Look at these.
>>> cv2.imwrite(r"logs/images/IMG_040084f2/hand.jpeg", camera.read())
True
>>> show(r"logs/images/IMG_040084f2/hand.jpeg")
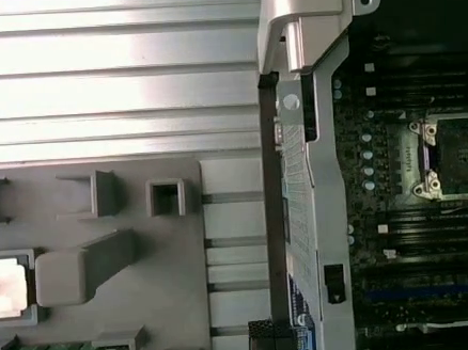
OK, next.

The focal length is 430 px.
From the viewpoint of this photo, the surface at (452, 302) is 32.2 centimeters away.
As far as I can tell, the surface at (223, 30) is 38.8 centimeters from the camera.
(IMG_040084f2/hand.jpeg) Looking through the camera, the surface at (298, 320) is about 35.8 centimeters away.
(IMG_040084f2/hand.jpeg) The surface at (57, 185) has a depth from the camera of 37.9 centimeters.
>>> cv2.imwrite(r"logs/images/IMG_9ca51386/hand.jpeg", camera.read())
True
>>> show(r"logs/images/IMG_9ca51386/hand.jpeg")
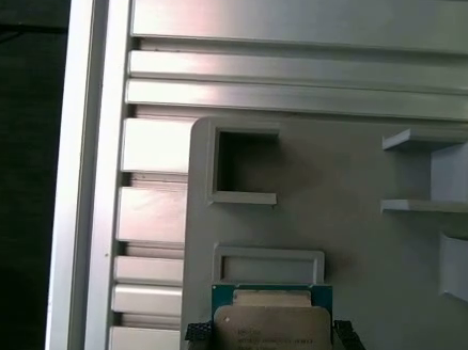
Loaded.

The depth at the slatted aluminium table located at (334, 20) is 24.6 centimeters.
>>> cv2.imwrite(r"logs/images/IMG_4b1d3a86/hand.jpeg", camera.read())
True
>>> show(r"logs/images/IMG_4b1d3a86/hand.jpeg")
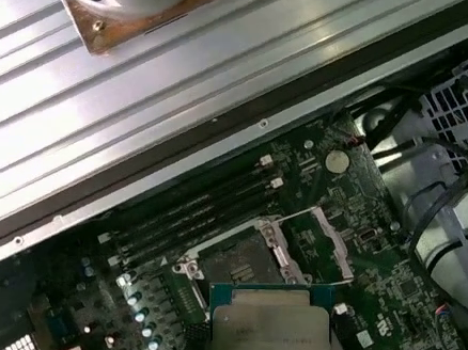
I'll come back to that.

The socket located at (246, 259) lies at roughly 35.7 centimeters from the camera.
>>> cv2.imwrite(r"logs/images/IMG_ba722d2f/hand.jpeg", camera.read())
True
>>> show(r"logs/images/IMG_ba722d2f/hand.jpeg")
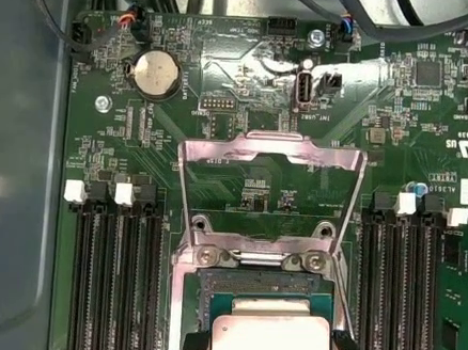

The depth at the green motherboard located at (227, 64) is 19.2 centimeters.
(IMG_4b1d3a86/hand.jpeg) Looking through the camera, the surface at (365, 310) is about 35.5 centimeters away.
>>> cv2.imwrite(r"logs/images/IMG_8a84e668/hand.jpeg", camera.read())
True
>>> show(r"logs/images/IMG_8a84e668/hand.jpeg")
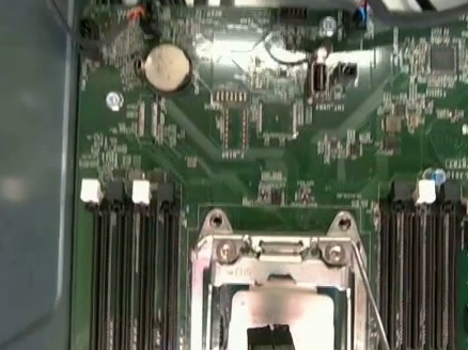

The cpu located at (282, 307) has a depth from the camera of 17.5 centimeters.
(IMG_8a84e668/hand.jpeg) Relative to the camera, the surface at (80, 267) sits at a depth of 18.4 centimeters.
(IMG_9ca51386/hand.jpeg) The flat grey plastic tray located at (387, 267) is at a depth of 23.1 centimeters.
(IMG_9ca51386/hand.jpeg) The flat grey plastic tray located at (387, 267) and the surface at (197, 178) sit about 11.6 centimeters from each other.
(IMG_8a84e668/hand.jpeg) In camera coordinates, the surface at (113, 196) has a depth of 17.0 centimeters.
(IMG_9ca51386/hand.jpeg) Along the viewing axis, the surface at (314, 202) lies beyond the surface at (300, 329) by 8.3 centimeters.
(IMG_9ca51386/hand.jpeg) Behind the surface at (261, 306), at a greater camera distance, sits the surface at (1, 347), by 92.5 centimeters.
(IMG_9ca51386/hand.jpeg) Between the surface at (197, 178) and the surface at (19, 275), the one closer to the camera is the surface at (197, 178).
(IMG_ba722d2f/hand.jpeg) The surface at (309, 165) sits 18.8 centimeters from the camera.
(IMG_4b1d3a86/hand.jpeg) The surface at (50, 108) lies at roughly 39.5 centimeters from the camera.
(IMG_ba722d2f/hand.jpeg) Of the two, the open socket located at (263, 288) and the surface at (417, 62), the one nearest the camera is the open socket located at (263, 288).
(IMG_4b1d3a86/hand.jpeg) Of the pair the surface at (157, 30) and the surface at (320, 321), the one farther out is the surface at (157, 30).
